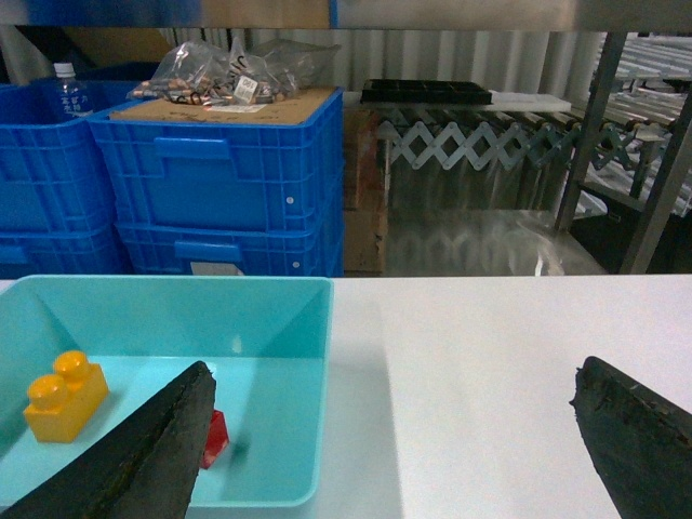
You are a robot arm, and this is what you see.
What is the current distance between the fingertips and the red block?
(a) 9 centimetres
(b) 17 centimetres
(c) 31 centimetres
c
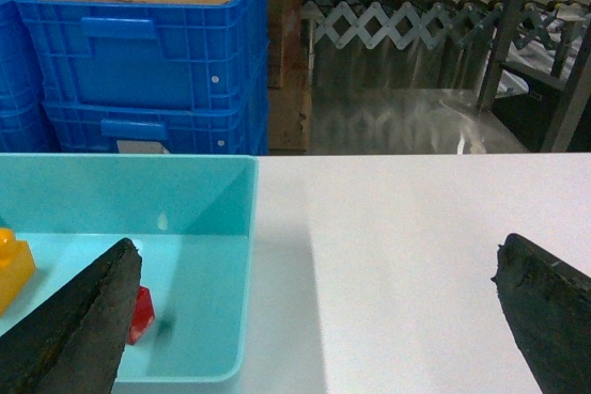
What is the current distance between the fingertips and the red block?
(a) 31 centimetres
(b) 57 centimetres
a
